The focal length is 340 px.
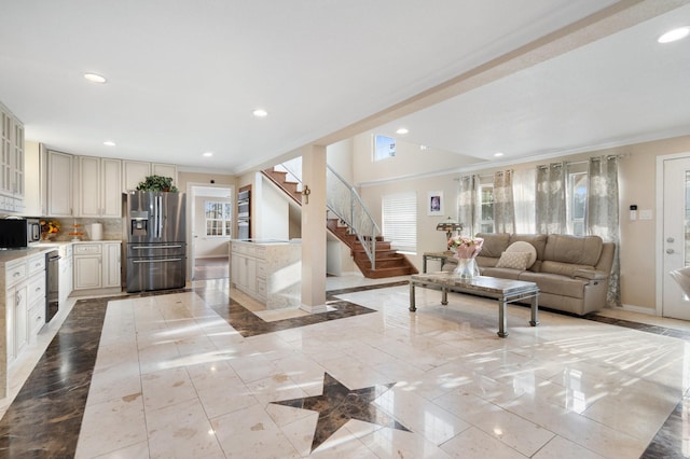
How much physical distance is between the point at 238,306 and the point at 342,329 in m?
1.88

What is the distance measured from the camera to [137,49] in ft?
7.98

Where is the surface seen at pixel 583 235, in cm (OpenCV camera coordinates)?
(380, 9, 536)

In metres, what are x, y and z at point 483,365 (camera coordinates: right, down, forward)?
(1.21, 1.20, 2.96)

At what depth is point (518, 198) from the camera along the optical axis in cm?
614

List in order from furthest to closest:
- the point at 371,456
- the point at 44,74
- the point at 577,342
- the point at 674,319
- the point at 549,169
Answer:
1. the point at 549,169
2. the point at 674,319
3. the point at 577,342
4. the point at 44,74
5. the point at 371,456

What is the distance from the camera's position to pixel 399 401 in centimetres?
236

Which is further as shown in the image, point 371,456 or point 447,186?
point 447,186

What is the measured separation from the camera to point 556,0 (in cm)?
189

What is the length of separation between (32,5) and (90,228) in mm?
5267

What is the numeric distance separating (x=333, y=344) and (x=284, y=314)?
1380mm

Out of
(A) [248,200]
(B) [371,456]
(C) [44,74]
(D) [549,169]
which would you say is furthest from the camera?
(A) [248,200]

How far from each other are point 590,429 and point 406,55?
9.03 ft

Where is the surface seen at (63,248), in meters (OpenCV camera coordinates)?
(-3.98, 0.27, 4.76)

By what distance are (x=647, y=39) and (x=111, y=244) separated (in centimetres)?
722

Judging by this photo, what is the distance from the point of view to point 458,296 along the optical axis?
5.75 meters

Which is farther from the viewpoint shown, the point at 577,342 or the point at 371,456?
the point at 577,342

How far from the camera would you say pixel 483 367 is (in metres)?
2.91

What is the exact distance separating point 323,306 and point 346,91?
9.70 ft

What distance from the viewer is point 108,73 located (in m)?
2.84

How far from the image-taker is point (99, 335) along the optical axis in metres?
3.74

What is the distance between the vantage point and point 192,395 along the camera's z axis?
2.43 metres

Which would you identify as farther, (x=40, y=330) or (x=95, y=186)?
(x=95, y=186)
